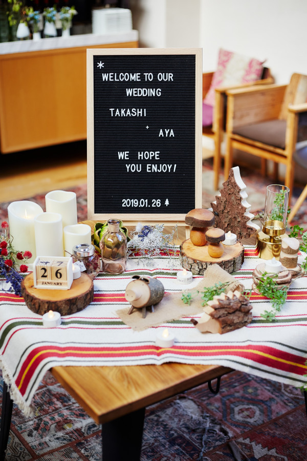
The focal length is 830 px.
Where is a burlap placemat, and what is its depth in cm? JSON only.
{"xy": [175, 302], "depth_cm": 185.0}
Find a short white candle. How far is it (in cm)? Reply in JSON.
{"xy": [23, 225], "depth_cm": 197.5}
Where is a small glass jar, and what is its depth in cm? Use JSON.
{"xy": [113, 248], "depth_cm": 196.9}
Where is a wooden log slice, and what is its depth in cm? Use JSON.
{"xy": [58, 296], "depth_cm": 180.1}
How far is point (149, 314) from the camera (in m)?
1.800
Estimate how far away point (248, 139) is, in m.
4.243
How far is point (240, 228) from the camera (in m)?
2.084
